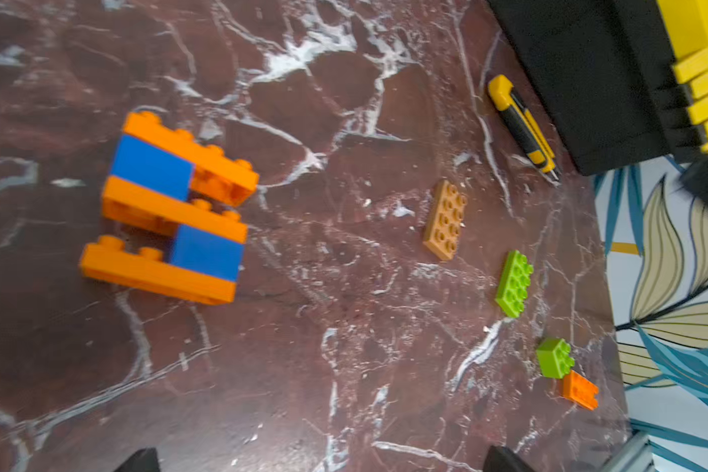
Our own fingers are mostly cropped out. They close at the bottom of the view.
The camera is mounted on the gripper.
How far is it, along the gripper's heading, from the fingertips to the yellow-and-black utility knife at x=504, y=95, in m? About 0.363 metres.
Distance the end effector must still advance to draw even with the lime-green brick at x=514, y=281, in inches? 9.8 inches more.
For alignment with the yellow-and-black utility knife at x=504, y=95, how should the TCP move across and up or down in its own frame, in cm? Move 21.0 centimetres to the right and 8.3 centimetres up.
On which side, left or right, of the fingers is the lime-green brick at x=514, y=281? The lime-green brick at x=514, y=281? right.
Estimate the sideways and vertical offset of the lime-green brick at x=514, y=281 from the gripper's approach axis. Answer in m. To line the gripper up with the lime-green brick at x=514, y=281 in its own frame, it should move 0.204 metres to the right and 0.080 metres down.
